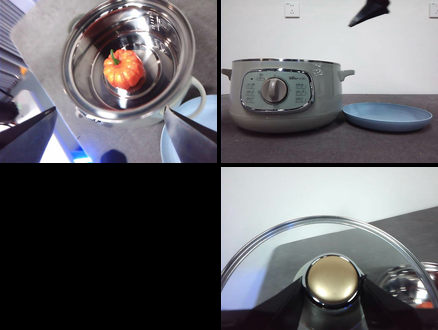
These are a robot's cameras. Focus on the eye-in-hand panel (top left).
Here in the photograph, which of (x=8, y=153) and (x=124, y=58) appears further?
(x=124, y=58)

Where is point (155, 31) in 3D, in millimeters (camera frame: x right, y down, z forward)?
(88, -98, 304)

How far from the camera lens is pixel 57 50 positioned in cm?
49.7

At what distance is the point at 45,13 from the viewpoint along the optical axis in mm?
576

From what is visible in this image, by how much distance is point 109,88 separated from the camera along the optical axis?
0.346 metres

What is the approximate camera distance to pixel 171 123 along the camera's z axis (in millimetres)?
101

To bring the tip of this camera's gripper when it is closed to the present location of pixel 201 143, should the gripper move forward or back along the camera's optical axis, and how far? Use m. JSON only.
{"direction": "back", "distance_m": 0.061}

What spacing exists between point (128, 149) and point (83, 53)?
0.757ft

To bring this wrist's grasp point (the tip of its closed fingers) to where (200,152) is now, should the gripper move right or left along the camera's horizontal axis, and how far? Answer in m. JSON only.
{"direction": "right", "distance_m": 0.043}

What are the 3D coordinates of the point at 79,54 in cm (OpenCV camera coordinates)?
(-6.6, -5.4, 31.3)

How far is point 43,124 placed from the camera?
0.092 metres

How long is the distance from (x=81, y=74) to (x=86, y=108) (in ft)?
0.293

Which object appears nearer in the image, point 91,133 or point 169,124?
point 169,124

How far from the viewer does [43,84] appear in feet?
1.552

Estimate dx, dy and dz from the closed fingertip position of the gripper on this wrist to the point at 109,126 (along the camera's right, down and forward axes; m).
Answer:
(-0.005, 0.082, 0.234)

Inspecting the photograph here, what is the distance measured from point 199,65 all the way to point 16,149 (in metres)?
0.363

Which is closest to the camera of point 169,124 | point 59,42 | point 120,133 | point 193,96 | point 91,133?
point 169,124

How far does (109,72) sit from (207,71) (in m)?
0.211

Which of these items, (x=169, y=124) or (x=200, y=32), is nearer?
(x=169, y=124)

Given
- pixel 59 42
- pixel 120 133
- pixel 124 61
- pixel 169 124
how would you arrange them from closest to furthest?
pixel 169 124, pixel 124 61, pixel 120 133, pixel 59 42

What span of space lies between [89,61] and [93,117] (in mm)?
137

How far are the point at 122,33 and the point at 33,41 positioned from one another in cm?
36.9

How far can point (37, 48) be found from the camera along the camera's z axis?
531 mm

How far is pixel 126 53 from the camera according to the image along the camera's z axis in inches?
11.53

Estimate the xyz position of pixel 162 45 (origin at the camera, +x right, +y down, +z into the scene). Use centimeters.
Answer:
(10.4, -7.3, 31.2)

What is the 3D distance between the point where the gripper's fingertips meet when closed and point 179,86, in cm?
12.4

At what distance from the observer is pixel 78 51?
0.310m
